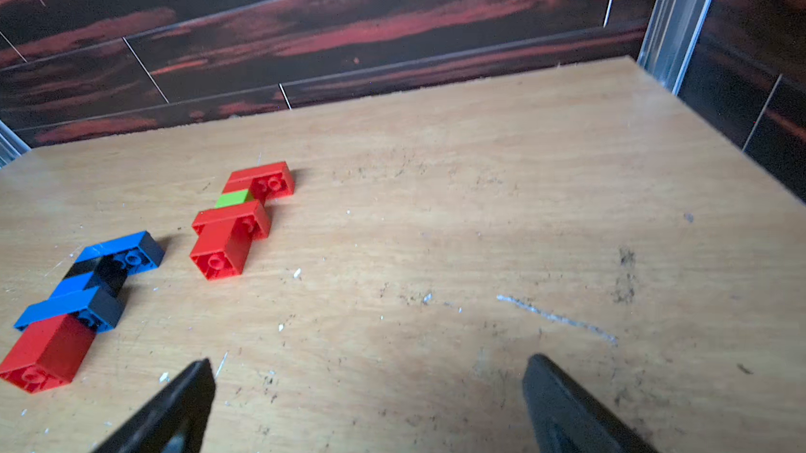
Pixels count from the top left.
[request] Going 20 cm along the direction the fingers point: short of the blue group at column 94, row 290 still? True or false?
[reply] False.
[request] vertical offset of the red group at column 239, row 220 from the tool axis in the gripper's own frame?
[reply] 6.5 cm down.
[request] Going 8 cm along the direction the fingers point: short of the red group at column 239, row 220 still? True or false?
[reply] True.
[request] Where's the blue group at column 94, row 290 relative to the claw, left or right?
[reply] Left.
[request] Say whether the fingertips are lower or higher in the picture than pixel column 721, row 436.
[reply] Higher.
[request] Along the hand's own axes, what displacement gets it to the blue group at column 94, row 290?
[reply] 22.1 cm to the left, 9.8 cm down, 13.9 cm forward.
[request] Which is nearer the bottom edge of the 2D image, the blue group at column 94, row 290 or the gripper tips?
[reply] The gripper tips.
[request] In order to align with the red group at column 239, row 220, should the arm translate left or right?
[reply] Left.
